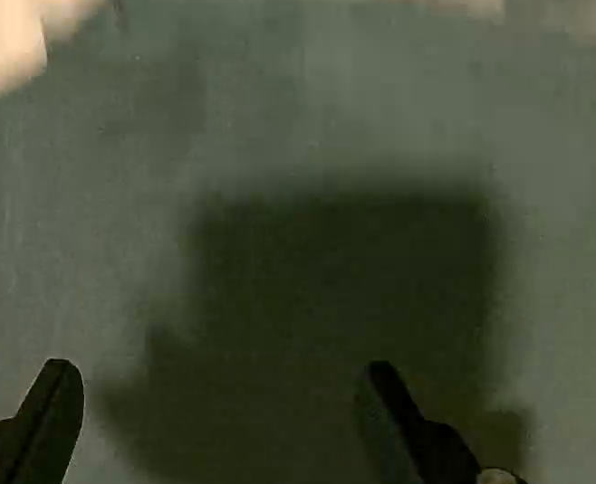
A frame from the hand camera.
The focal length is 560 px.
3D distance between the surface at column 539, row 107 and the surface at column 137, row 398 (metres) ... 0.133
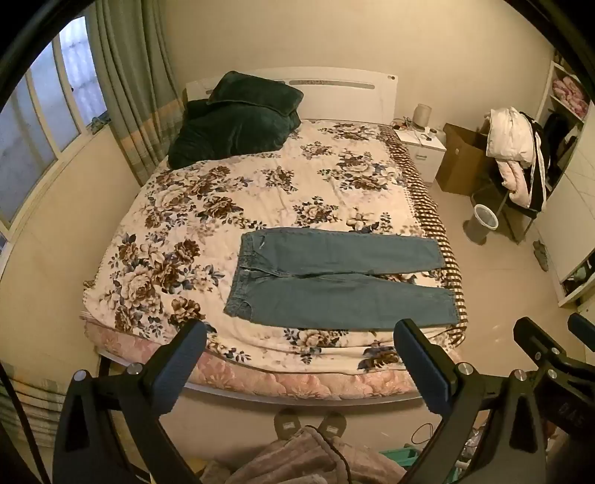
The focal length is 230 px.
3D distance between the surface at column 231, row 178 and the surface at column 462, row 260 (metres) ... 1.759
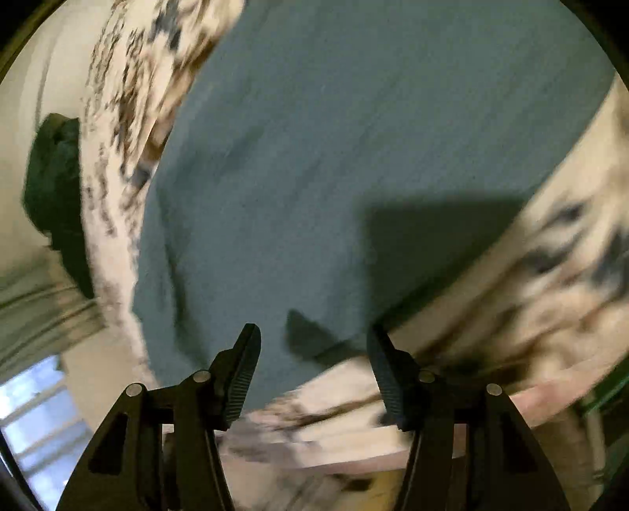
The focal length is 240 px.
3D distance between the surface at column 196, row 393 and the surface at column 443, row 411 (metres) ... 0.076
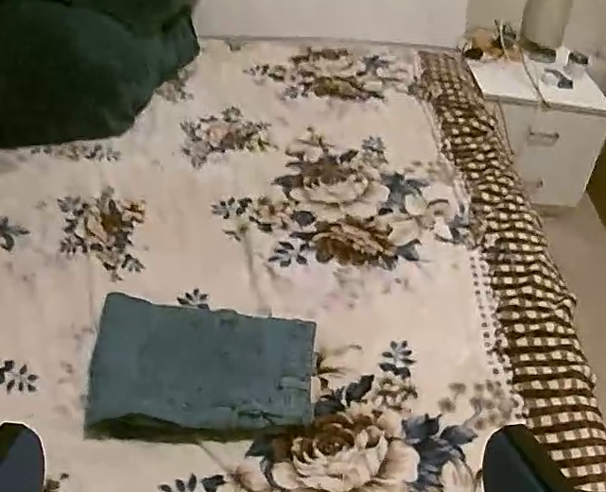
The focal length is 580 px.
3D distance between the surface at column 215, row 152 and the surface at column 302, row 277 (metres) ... 0.410
